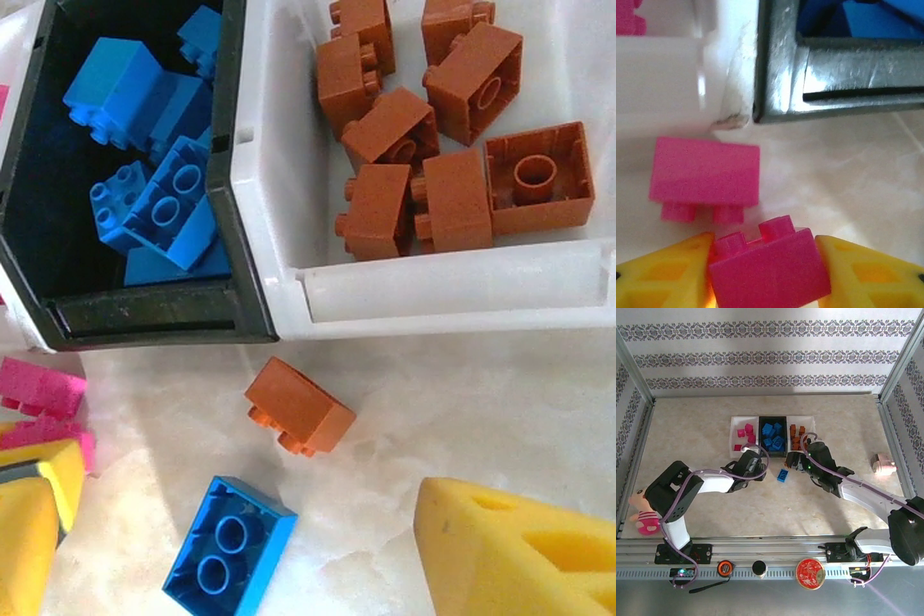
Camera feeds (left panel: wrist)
1. Is the gripper going to be short of the orange lego at column 300, row 405 even after moving 0.1 m in the direction it points?
(A) Yes
(B) No
B
2. For the gripper to line up with the blue lego at column 228, row 559, what vertical move in the gripper's own frame is needed?
(A) 0.091 m down
(B) 0.091 m up
A
3. How far forward of the tool tip is the blue lego at column 228, row 559, along the tool axis?
(A) 0.060 m
(B) 0.040 m
A
